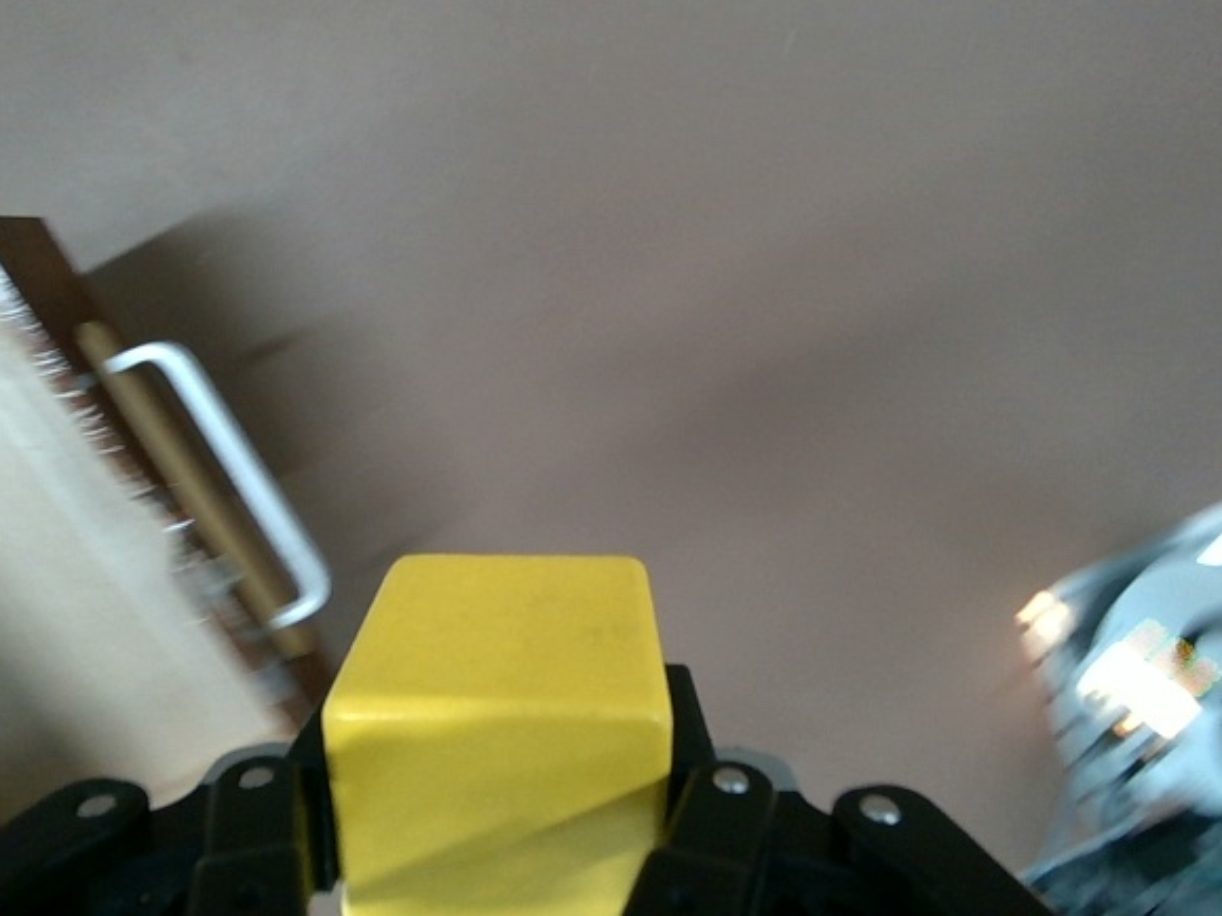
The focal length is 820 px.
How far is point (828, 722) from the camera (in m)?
0.678
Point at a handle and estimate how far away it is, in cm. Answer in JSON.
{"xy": [178, 366], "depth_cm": 41.2}
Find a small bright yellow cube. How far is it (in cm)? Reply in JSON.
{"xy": [497, 716], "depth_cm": 11.5}
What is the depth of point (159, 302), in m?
0.537
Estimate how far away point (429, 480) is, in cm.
59.0
